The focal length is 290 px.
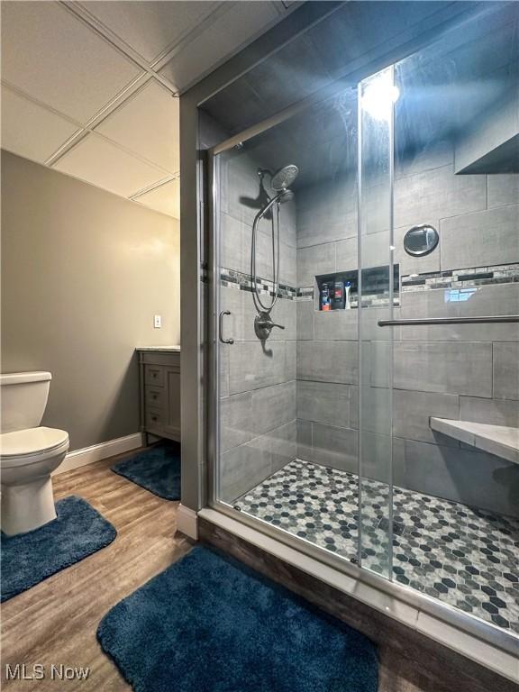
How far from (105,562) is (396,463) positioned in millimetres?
1661

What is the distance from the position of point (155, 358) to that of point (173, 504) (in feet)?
3.86

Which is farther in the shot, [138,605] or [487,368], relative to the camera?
[487,368]

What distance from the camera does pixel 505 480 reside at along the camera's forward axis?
58.6 inches

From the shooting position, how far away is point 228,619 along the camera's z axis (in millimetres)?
1018

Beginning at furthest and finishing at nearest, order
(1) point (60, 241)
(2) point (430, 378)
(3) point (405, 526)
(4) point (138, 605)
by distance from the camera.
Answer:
(1) point (60, 241)
(2) point (430, 378)
(3) point (405, 526)
(4) point (138, 605)

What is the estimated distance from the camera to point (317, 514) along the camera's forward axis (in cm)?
151

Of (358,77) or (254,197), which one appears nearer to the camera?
(358,77)

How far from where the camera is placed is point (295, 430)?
2.24 m

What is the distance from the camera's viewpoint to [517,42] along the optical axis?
1212mm

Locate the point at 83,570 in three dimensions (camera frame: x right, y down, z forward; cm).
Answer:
(-77, 98, 125)

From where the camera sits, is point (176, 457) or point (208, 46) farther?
point (176, 457)

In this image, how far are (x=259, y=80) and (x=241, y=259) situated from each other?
0.82m

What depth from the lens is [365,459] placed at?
3.90 ft

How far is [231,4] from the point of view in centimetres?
108

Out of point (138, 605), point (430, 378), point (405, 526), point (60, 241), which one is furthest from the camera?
point (60, 241)

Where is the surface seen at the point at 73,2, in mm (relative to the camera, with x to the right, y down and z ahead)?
(-699, -1292, 1073)

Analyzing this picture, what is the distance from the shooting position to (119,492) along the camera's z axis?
1871mm

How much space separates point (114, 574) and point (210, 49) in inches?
91.2

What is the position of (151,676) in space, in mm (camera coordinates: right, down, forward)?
(-319, 980, 847)

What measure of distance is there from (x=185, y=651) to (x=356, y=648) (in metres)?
0.55

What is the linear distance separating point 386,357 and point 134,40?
1.73 m

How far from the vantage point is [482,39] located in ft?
3.90
